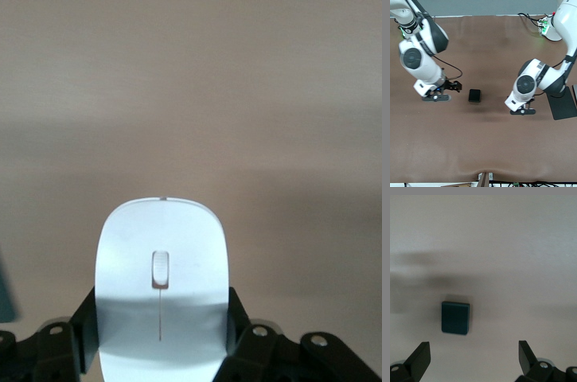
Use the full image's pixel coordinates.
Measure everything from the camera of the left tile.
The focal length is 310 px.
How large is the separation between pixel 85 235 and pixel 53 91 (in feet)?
0.429

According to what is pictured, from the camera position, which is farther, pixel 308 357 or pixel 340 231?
pixel 340 231

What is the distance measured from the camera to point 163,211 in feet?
0.436

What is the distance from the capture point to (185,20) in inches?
9.15

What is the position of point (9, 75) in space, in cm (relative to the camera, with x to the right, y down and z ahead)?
(-15.5, -9.8, 25.7)

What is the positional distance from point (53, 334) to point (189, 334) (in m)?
0.058

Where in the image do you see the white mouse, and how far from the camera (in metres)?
(163, 285), 0.135 metres

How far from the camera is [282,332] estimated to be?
29.0 cm

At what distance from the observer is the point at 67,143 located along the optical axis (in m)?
0.266

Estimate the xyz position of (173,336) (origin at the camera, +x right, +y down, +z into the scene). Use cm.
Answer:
(-0.8, 6.6, 13.7)

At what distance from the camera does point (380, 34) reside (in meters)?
0.222

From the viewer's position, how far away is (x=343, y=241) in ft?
0.860

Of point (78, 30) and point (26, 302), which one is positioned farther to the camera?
point (26, 302)

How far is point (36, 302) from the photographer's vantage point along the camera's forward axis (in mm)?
314

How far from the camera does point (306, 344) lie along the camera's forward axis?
0.356 ft

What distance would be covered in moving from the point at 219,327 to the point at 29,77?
0.246 metres

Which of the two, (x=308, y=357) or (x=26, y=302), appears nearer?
(x=308, y=357)

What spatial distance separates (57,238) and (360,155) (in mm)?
275
